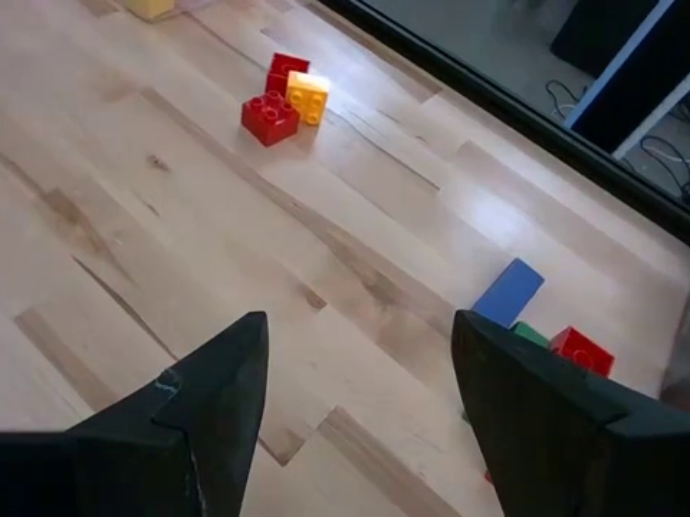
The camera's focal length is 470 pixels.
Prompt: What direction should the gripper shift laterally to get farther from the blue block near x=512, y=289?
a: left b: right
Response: a

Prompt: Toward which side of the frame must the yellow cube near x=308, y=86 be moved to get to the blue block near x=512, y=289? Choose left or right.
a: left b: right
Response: b

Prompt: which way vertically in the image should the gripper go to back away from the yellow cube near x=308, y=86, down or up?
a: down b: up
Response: a

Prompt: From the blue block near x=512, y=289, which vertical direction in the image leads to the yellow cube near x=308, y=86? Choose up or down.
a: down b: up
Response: b

